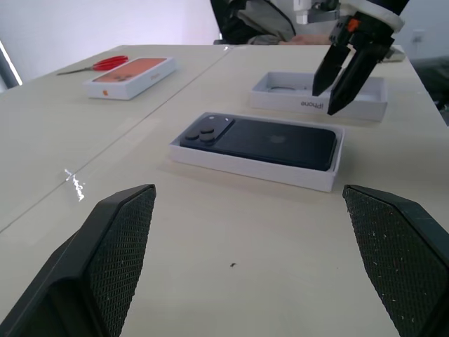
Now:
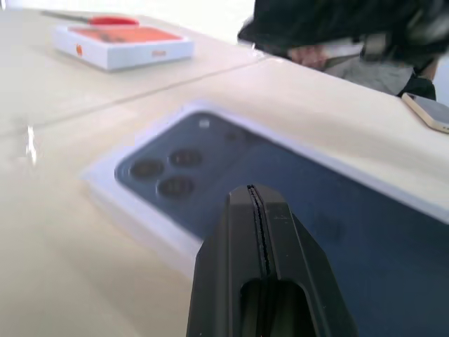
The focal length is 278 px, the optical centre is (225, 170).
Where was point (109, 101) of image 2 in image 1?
[142, 117]
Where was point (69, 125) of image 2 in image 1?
[128, 137]
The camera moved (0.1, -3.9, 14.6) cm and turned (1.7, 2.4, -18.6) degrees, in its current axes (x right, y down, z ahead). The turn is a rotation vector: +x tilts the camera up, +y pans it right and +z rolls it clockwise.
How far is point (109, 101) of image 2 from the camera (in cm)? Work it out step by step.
Same point in image 1: (142, 117)
Lens distortion: small
Without the rotation = (142, 117) rotated by (-1.7, -2.4, 18.6) degrees = (150, 99)
Disparity in x = 150 − 109 = 41 px
Pixels from centre = 150 − 225 = -75 px
Depth = (focal length × move right − pixels from centre × move ahead) ÷ disparity = (278 × 0.1 − (-75) × 14.6) ÷ 41 = (27.8 − (-1095)) ÷ 41 = 1122.8 ÷ 41 = 27.4 cm
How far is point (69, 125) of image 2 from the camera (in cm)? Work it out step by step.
Same point in image 1: (128, 137)
Lens distortion: small
Without the rotation = (128, 137) rotated by (-1.7, -2.4, 18.6) degrees = (130, 113)
Disparity in x = 130 − 69 = 61 px
Pixels from centre = 130 − 225 = -95 px
Depth = (focal length × move right − pixels from centre × move ahead) ÷ disparity = (278 × 0.1 − (-95) × 14.6) ÷ 61 = (27.8 − (-1387)) ÷ 61 = 1414.8 ÷ 61 = 23.2 cm
